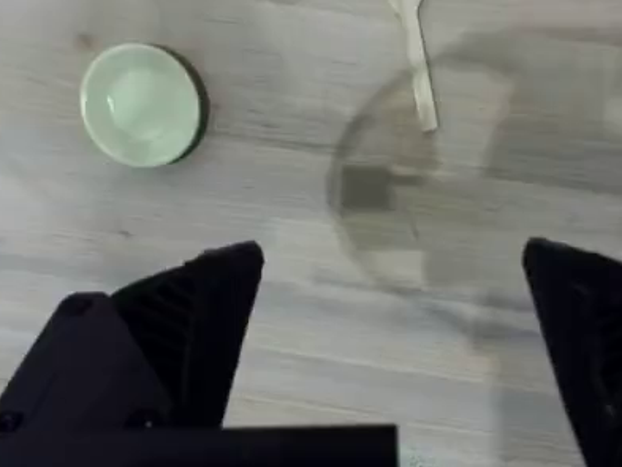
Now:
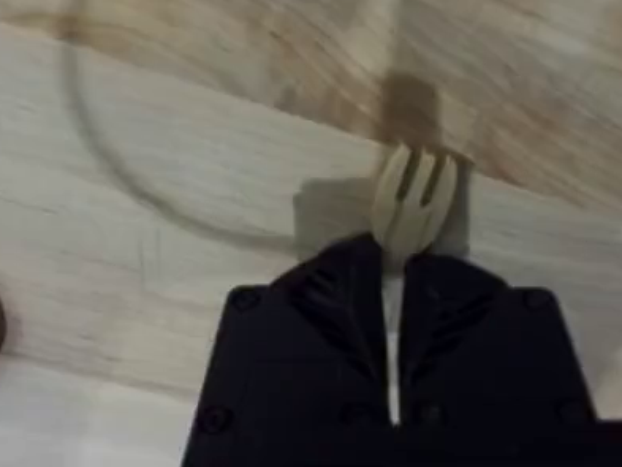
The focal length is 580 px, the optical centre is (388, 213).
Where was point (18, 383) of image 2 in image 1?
[215, 157]
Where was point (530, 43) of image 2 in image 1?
out of view
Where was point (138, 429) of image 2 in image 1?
[286, 185]
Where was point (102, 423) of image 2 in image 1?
[264, 183]
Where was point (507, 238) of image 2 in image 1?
out of view
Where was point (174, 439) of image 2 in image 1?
[309, 190]
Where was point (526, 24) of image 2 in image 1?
out of view
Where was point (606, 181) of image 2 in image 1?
out of view
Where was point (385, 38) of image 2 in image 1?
out of view
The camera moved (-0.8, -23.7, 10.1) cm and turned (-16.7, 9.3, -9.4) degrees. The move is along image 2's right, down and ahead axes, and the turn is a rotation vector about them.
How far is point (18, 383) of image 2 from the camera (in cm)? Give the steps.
Same point in image 1: (215, 157)
Lens distortion: small
Without the rotation = (215, 157) rotated by (16.7, -9.3, 9.4) degrees = (114, -76)
Disparity in y = -76 - 383 = -459 px
Pixels from centre = -76 - 213 = -289 px
Depth = (focal length × move down - pixels from centre × move ahead) / disparity = (580 × (-23.7) - (-289) × 10.1) / (-459) = (-13746 - (-2918.9)) / (-459) = -10827.1 / (-459) = 23.6 cm
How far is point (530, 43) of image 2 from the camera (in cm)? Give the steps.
Same point in image 1: out of view, so can't triangulate
Depth ≈ 17.4 cm
